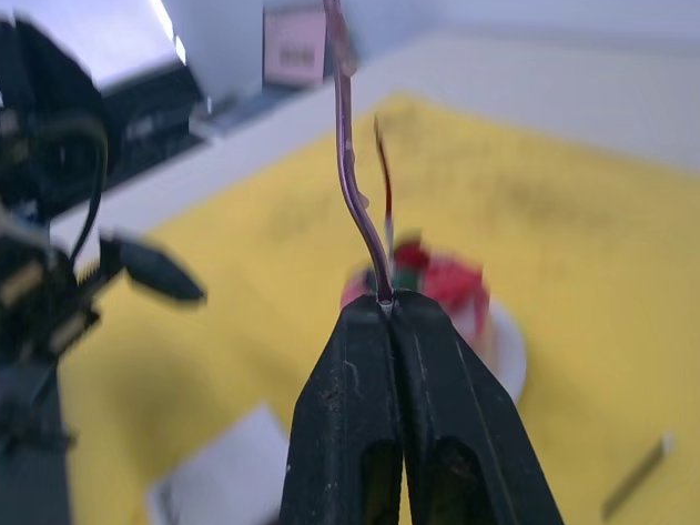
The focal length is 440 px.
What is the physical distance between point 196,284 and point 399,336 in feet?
0.52

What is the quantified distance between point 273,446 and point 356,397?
22.3 cm

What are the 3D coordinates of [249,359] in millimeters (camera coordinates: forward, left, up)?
(322, 74, -71)

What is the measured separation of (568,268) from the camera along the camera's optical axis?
313 mm

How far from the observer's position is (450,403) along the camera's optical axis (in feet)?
0.21

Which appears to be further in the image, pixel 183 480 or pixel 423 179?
pixel 423 179

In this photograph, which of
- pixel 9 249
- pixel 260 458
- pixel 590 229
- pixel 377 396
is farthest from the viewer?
pixel 590 229

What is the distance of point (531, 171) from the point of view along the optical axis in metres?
0.41

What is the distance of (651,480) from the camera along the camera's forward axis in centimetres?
20.5

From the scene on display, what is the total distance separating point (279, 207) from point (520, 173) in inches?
9.86

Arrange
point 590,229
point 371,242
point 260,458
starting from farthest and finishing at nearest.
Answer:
point 590,229 → point 260,458 → point 371,242

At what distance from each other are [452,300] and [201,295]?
0.396 feet

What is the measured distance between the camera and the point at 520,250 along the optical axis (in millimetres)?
337

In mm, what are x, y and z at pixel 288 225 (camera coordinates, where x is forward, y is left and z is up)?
(445, 62, 37)

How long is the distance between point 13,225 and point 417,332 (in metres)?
0.21

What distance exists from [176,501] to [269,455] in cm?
5.7

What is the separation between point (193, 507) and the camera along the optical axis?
0.799 ft

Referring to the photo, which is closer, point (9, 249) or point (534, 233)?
point (9, 249)

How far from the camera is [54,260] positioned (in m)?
0.21

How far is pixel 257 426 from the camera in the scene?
0.27m

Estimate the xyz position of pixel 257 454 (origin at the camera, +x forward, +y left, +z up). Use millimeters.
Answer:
(259, 55, -114)

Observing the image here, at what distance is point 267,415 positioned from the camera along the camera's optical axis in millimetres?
278

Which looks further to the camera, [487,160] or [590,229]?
[487,160]
